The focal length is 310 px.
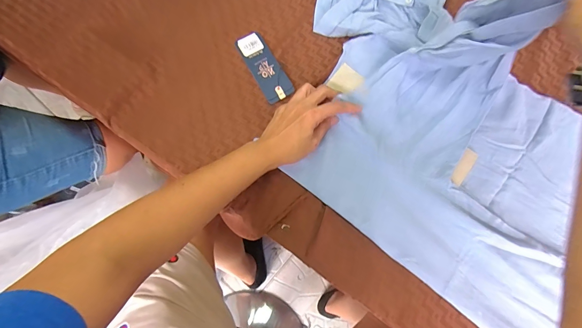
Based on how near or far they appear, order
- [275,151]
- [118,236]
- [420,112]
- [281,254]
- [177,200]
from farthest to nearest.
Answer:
1. [281,254]
2. [420,112]
3. [275,151]
4. [177,200]
5. [118,236]

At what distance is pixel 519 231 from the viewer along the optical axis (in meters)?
0.437

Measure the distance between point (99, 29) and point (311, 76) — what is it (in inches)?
13.31

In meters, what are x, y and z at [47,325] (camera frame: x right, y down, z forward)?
(-0.176, 0.116, 0.227)

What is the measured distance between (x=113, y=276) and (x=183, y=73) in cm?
32.6

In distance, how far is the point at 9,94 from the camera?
3.945ft

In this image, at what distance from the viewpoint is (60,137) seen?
635 millimetres

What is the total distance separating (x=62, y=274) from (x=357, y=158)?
0.362 metres

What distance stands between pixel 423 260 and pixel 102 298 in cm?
37.8

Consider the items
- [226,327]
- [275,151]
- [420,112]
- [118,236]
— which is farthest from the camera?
[226,327]

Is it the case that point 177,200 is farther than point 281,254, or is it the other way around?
point 281,254

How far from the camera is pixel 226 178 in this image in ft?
1.247

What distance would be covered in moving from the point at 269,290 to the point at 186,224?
0.749 m

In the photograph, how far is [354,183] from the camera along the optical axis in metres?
0.455

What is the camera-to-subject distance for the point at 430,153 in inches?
18.33

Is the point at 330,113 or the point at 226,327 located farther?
the point at 226,327

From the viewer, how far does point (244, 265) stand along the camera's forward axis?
0.860m

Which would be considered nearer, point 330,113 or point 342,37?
point 330,113

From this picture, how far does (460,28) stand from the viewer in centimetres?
41.1

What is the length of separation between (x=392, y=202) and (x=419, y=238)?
0.059 meters

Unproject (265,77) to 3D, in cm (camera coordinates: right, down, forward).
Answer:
(-4.1, -13.7, 50.1)

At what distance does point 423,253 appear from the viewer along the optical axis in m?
0.429

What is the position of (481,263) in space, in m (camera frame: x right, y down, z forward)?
(0.261, 0.136, 0.431)
